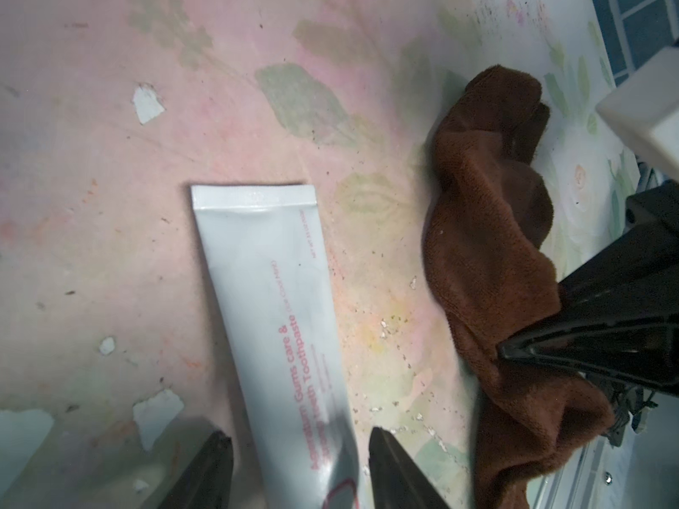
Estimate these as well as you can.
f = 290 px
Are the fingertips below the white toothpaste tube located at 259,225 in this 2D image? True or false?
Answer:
true
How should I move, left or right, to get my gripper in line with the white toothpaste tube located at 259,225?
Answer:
left
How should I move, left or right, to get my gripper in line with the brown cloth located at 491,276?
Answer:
right
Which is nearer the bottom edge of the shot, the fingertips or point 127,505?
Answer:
point 127,505
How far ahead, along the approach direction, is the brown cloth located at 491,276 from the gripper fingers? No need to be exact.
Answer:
7 cm
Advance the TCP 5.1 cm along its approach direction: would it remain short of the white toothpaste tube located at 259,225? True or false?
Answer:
false
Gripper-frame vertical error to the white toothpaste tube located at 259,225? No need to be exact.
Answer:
up: 5 cm
